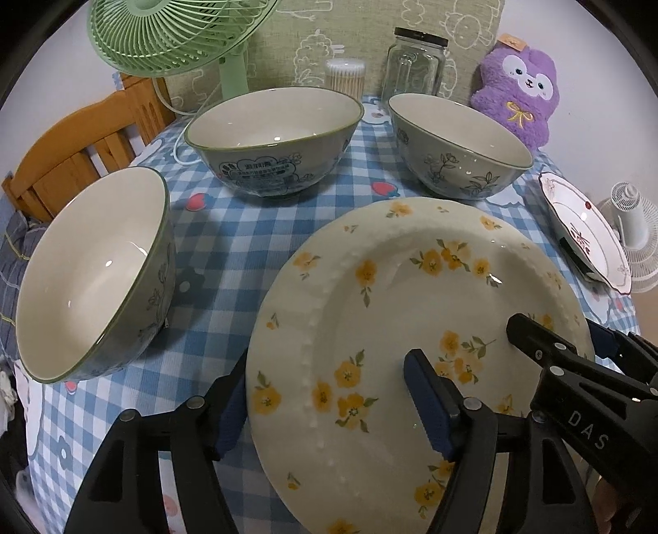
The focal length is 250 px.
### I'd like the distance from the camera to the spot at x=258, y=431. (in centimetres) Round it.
About 8 centimetres.

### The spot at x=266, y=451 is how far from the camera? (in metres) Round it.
About 0.08 metres.

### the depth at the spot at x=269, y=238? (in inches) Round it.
About 7 inches.

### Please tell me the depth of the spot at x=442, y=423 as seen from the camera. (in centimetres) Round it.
About 7 centimetres.

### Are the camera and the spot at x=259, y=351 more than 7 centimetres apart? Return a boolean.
True

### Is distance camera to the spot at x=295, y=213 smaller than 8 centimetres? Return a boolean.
False

